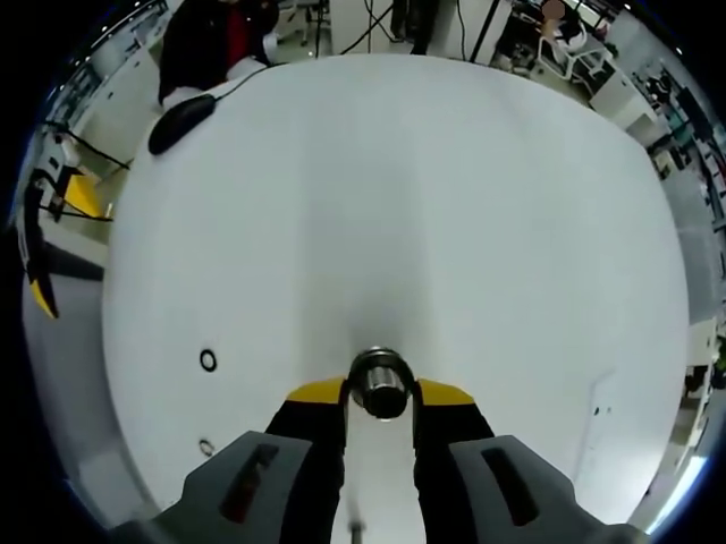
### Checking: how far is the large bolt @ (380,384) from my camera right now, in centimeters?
9.4 cm, roughly.

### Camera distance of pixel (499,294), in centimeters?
Approximately 16.6 cm.

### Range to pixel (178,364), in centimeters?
Its depth is about 14.9 cm.

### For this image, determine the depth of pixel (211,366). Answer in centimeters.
Looks like 15.1 cm.

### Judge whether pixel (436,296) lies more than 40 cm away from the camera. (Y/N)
N

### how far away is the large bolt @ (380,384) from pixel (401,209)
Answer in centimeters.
About 12.8 cm apart.

